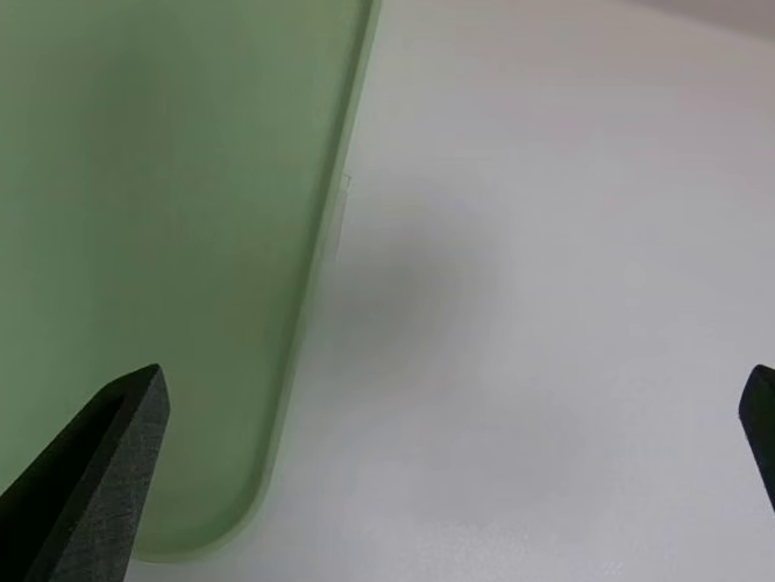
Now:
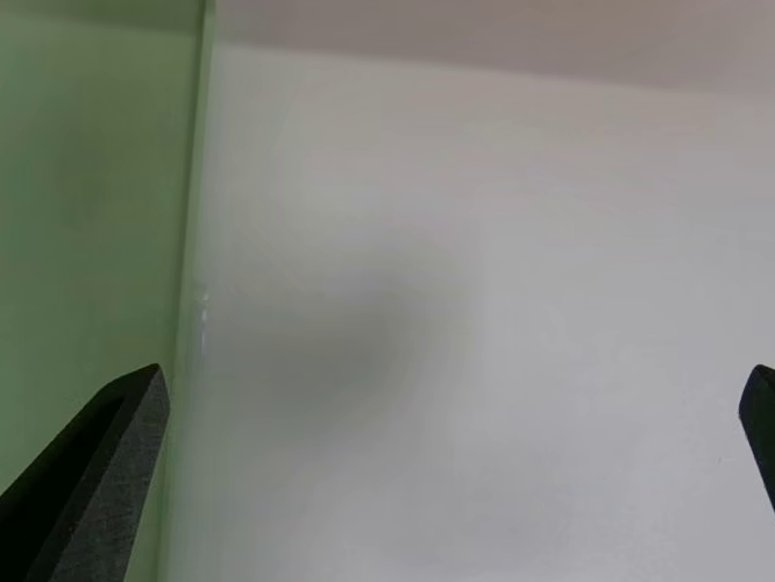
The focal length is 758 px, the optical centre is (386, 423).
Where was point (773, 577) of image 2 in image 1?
out of view
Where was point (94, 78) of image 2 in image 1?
out of view
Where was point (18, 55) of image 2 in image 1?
out of view
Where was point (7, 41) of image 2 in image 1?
out of view
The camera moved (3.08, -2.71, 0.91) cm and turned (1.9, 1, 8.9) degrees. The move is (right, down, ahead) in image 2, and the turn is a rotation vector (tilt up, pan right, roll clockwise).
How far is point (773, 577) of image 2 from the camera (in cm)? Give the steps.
Same point in image 1: out of view, so can't triangulate
Estimated depth ≈ 26.9 cm
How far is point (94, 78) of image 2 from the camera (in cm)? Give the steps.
Same point in image 1: out of view, so can't triangulate
Estimated depth ≈ 25.3 cm
